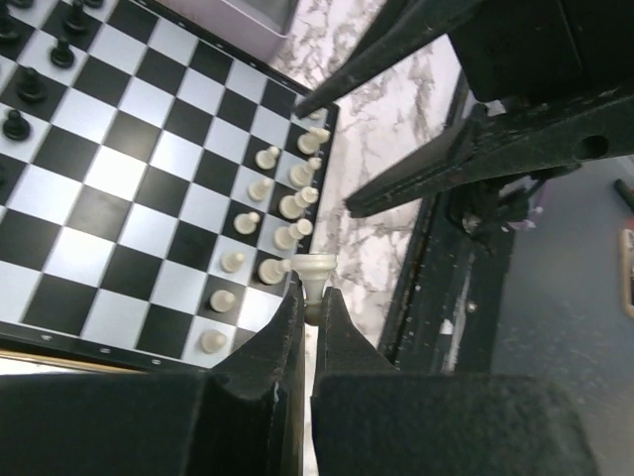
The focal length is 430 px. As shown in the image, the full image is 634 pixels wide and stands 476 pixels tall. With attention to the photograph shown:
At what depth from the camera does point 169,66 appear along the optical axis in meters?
0.344

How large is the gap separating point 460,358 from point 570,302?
0.235 metres

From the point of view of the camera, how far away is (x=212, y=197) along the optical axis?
1.093 feet

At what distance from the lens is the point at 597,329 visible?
582mm

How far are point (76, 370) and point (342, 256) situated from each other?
8.93 inches

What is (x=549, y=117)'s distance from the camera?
13.2 centimetres

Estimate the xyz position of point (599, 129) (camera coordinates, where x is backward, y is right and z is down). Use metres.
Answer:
(-0.122, 0.083, -0.032)

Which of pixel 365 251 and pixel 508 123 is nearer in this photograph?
pixel 508 123

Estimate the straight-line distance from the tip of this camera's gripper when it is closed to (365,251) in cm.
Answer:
27.1

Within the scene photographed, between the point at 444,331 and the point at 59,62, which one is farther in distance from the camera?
the point at 444,331

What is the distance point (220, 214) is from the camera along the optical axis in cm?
33.3

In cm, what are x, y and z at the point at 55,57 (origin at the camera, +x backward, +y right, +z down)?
(-29.8, -17.7, -12.3)

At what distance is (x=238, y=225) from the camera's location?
1.099ft

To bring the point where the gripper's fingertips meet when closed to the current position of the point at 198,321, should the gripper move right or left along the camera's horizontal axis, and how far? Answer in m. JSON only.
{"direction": "left", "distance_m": 0.082}

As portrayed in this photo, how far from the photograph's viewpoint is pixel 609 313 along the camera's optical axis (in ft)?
1.995

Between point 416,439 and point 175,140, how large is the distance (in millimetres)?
333

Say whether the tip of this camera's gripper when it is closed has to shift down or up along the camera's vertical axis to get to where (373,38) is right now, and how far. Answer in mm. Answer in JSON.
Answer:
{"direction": "up", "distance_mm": 94}

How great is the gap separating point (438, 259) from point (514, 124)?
1.094ft

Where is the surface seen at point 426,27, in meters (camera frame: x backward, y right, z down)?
(-0.125, 0.032, -0.062)

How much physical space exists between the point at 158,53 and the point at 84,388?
362 millimetres

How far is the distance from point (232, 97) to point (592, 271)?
566 mm

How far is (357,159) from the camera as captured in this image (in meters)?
0.442

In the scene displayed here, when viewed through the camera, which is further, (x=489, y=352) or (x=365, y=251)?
(x=489, y=352)

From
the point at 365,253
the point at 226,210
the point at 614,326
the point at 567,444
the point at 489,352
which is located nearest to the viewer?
the point at 567,444

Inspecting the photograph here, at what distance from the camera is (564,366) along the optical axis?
0.523 m

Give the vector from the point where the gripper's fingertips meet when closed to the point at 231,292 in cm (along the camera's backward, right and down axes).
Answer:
(-17.3, -6.3, 2.0)

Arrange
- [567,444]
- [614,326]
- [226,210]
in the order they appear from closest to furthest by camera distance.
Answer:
1. [567,444]
2. [226,210]
3. [614,326]
